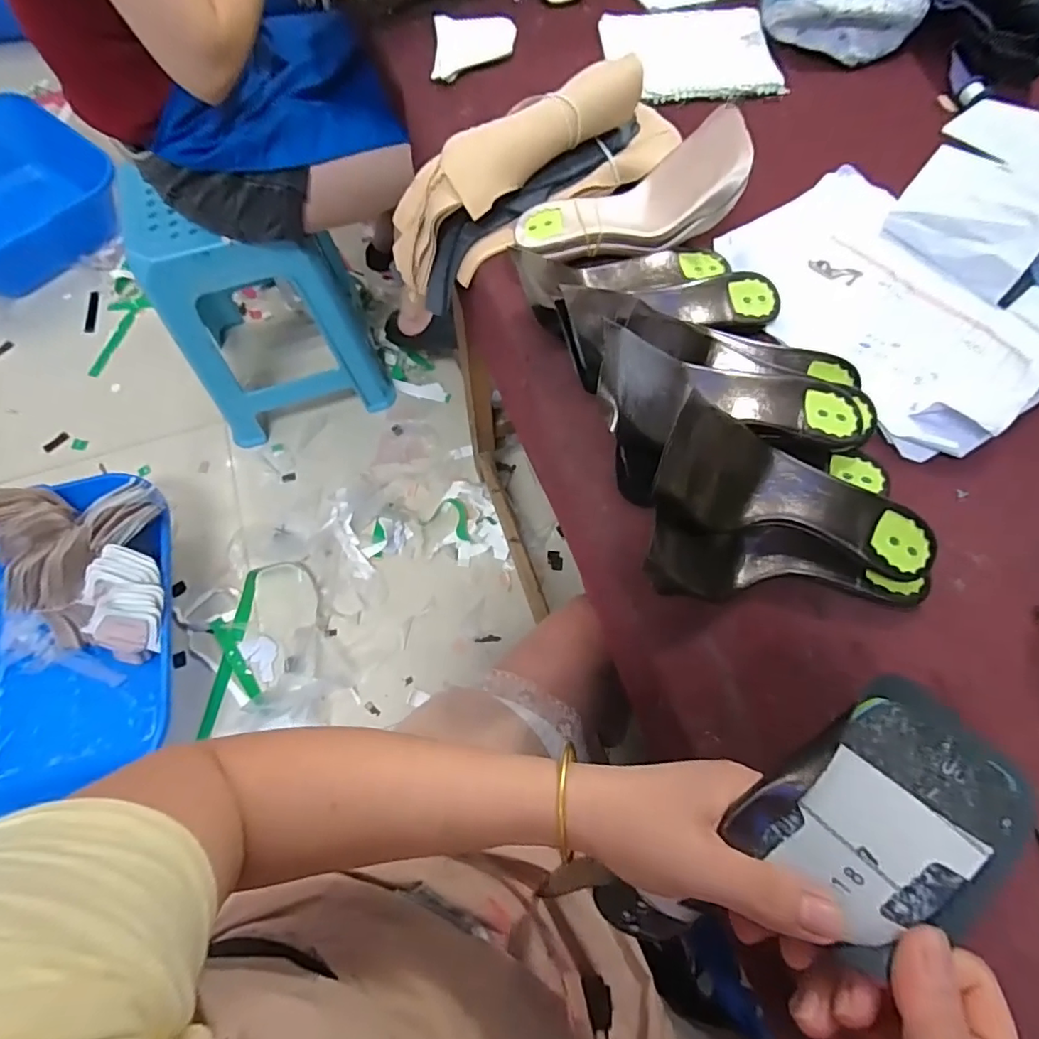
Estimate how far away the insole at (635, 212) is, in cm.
54.5
